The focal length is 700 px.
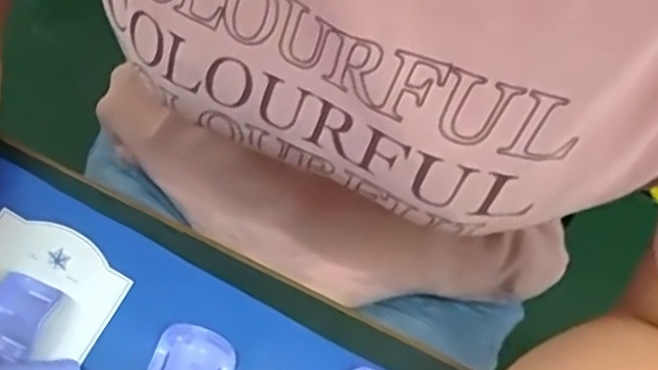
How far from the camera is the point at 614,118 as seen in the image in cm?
24.3

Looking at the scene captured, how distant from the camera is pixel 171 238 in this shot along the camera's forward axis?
35.0 cm

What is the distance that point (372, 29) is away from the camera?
24.2 centimetres

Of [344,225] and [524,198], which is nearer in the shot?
[524,198]

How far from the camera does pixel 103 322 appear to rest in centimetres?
32.0

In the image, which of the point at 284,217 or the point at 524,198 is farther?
the point at 284,217

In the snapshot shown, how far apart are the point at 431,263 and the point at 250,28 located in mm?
219

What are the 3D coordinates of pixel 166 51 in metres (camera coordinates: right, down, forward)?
(-0.065, -0.053, 0.276)

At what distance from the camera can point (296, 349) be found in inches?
13.14

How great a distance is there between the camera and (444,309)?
18.76 inches

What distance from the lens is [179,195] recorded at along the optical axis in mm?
437

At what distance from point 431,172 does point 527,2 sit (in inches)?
2.74

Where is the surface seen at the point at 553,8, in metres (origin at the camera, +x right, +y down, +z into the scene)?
(0.063, -0.051, 0.224)

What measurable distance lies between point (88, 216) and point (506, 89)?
0.206 meters

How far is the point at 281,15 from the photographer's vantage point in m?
0.252

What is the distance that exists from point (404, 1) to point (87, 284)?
0.199 m

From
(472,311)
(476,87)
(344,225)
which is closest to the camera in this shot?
(476,87)

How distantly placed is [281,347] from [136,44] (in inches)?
6.10

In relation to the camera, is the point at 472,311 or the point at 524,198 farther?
the point at 472,311

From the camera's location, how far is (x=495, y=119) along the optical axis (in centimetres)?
25.0

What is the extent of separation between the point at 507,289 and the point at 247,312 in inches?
7.80

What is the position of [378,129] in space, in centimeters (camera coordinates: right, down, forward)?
(1.7, -2.0, 26.6)

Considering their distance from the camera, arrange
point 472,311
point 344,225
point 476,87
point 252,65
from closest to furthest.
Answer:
point 476,87
point 252,65
point 344,225
point 472,311
